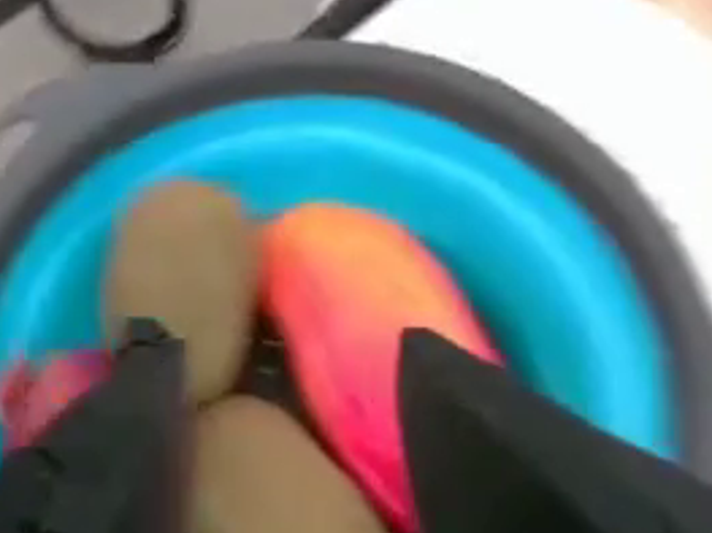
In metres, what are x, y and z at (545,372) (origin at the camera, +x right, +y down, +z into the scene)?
(0.054, 0.031, 0.276)

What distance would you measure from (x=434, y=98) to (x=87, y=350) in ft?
0.420

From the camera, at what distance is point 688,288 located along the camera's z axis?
23.7 cm

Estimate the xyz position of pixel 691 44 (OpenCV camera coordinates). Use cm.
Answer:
(13.3, -9.1, 37.6)

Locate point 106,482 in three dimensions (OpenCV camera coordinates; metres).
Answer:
(-0.019, 0.017, 0.067)

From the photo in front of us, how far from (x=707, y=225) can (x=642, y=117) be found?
50mm

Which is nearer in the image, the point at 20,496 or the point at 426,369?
the point at 20,496

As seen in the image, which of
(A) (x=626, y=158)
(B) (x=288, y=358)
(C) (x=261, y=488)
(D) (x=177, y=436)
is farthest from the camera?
(A) (x=626, y=158)

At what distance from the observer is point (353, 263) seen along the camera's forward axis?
0.269 m

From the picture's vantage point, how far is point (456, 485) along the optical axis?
0.090m

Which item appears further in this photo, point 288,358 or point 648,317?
point 288,358

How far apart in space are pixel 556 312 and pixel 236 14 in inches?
60.88

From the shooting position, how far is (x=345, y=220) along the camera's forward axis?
280 mm

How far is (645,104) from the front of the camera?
1.190ft

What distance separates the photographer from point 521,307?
0.283 m

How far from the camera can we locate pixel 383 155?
11.30 inches

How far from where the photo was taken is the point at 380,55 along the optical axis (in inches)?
10.72

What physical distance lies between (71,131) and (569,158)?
0.145 meters

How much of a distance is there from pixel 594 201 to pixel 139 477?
20.7 cm

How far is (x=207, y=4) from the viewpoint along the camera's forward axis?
1.719 meters

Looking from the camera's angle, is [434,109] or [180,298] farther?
[434,109]

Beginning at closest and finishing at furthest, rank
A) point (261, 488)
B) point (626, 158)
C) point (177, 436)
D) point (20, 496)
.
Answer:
point (20, 496) → point (177, 436) → point (261, 488) → point (626, 158)

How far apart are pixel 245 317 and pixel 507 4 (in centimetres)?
20.5
